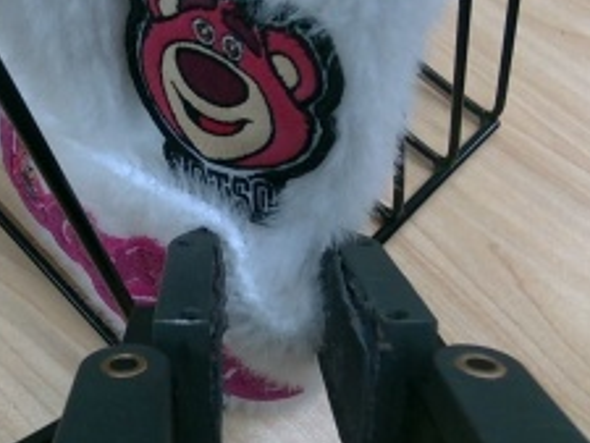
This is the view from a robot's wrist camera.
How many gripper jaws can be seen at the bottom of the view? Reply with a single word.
Two

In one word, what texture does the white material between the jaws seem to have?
Fluffy

Measure the point @ (135, 266) to the point at (150, 203), straight line. Use inches.
0.6

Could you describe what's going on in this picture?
A dark two-jawed gripper is reaching around a fluffy white item that has a pinkish-red cartoon bear patch and bright pink trim. The item sits among thin black metal rods, which look like part of a rack or stand. Beneath it all is a pale surface with a wood-grain look.

What's nearer the camera in this picture, the point at (3, 384) or the point at (150, 203)?
point at (150, 203)

Depth reading at the point @ (135, 266)? Use inches.
4.2

In terms of depth, which comes first from the camera: the point at (515, 373) or the point at (61, 342)?
point at (515, 373)

